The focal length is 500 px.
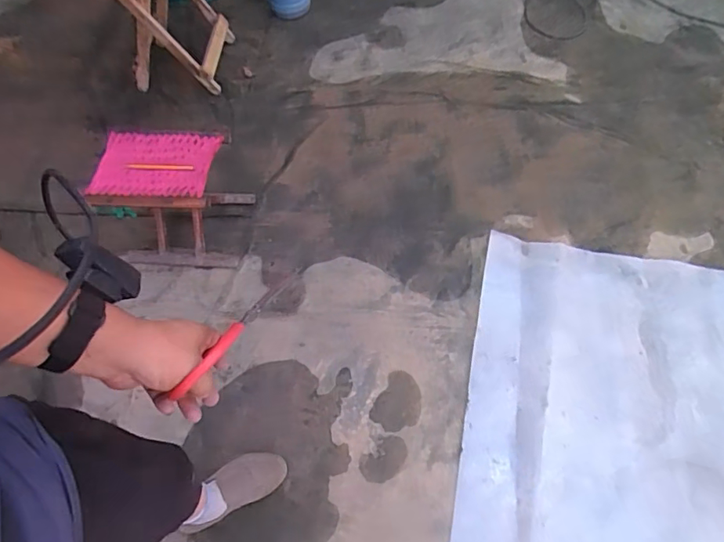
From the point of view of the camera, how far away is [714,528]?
102.4 centimetres

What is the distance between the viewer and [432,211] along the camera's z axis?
1.444 meters

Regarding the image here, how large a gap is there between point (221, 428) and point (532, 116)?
1257 mm

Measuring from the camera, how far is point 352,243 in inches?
56.40

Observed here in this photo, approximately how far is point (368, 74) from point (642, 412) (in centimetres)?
130.2

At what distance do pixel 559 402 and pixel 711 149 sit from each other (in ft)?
2.925

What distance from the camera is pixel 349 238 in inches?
56.82

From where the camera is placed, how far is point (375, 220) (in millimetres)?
1457

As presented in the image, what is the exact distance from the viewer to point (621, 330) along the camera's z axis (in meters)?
1.214

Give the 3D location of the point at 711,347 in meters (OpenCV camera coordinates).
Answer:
(0.816, 0.179, 1.175)

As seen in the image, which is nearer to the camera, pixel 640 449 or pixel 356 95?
pixel 640 449

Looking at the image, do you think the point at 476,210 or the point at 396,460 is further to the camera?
the point at 476,210

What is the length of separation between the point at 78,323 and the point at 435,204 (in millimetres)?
1163

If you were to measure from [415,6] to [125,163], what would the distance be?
1202mm

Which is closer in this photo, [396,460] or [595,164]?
[396,460]

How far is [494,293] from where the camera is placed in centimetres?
129.9

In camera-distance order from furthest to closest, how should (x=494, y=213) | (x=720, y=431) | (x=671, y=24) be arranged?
1. (x=671, y=24)
2. (x=494, y=213)
3. (x=720, y=431)

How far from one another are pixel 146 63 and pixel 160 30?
0.179 metres

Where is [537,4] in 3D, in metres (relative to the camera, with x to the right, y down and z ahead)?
(0.591, -0.901, 1.698)

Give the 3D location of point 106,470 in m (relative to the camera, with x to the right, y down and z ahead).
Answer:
(-0.270, 0.211, 0.532)

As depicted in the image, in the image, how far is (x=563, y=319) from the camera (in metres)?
1.243

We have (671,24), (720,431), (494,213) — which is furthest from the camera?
(671,24)

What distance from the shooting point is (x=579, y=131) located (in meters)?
1.495
